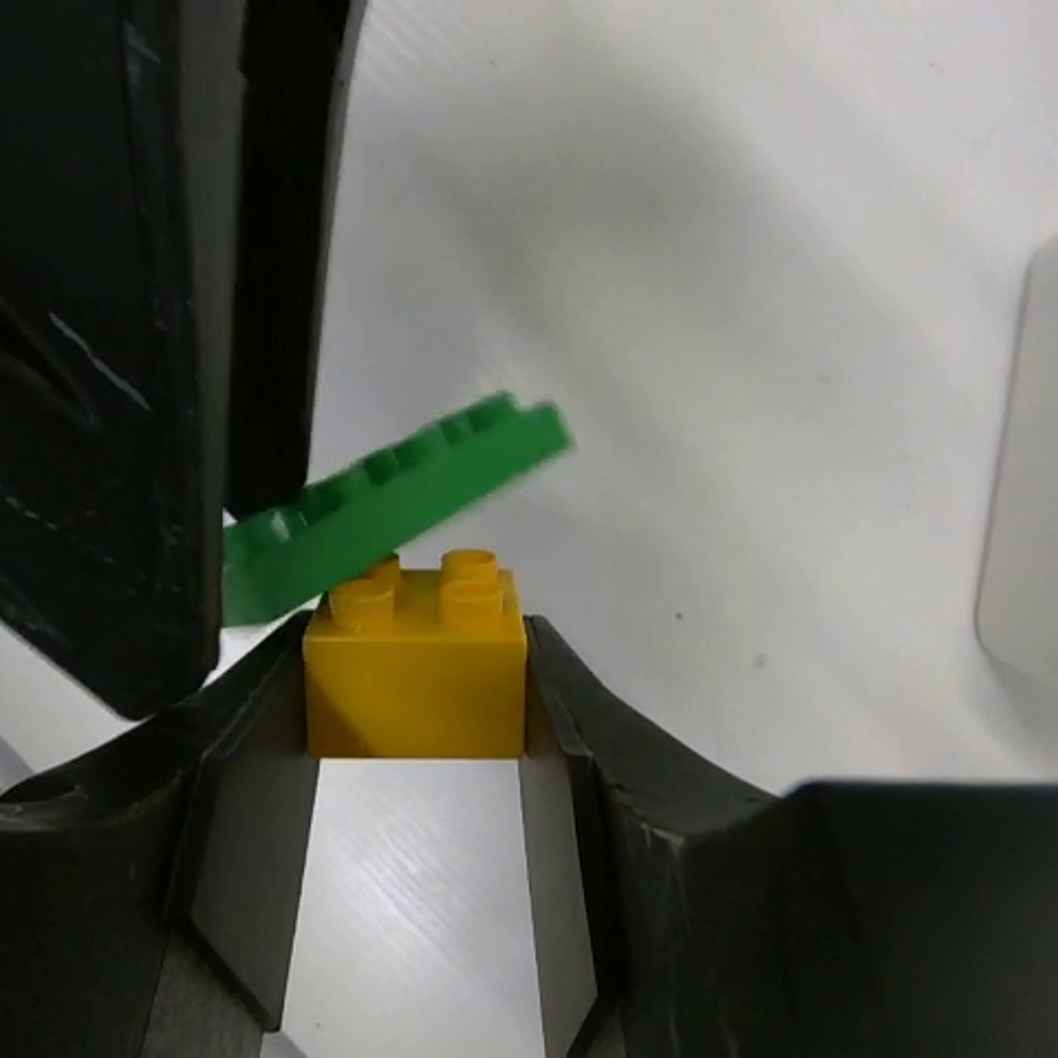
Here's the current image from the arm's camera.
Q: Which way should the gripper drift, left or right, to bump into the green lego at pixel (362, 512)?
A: left
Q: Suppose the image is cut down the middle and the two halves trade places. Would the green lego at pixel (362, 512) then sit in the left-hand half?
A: no
